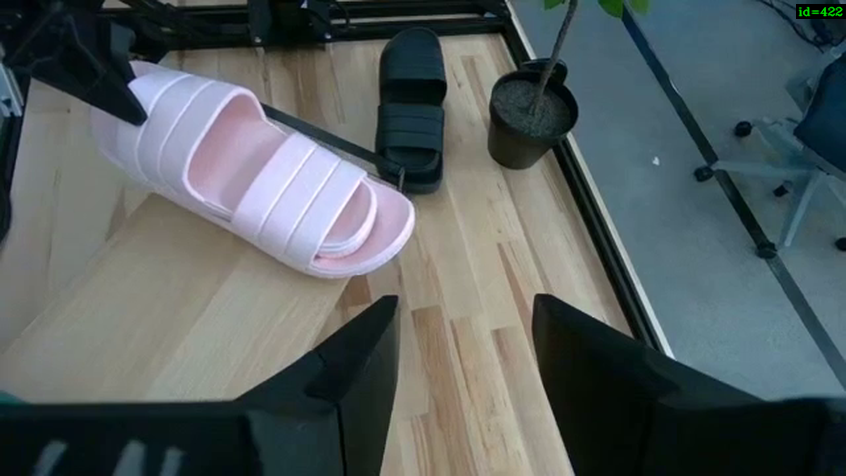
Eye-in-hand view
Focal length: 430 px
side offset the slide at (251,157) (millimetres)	159 left
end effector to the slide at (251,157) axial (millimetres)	258
